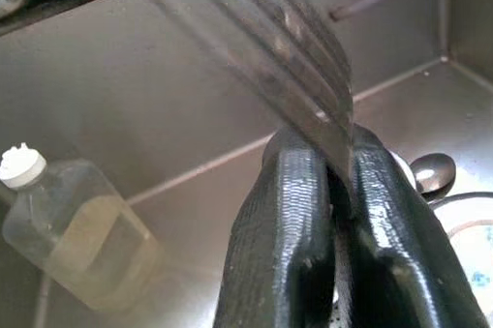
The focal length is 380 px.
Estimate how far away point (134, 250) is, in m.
0.340
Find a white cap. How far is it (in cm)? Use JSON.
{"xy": [21, 166], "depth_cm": 25.7}
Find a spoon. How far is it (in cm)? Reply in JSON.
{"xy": [433, 169], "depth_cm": 36.0}
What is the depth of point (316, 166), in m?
0.065
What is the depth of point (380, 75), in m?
0.459
